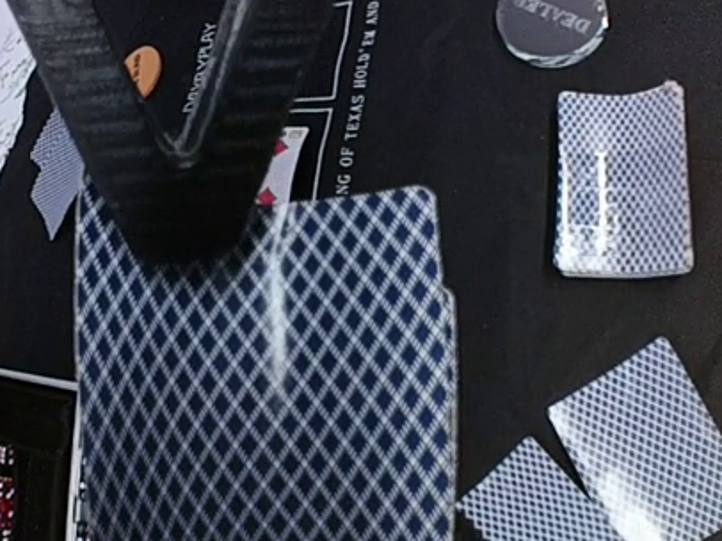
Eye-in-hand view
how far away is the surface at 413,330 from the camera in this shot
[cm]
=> The depth is 7.4 cm.
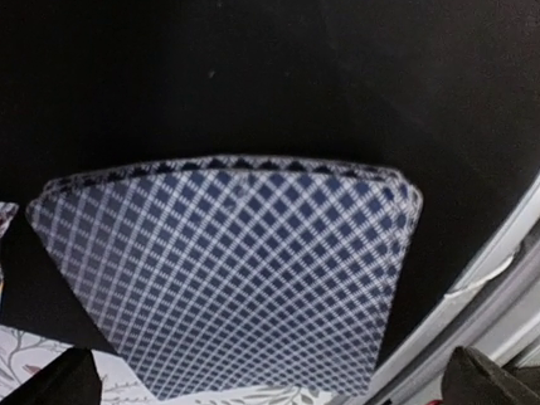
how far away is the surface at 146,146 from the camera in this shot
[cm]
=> The depth is 6.7 cm.
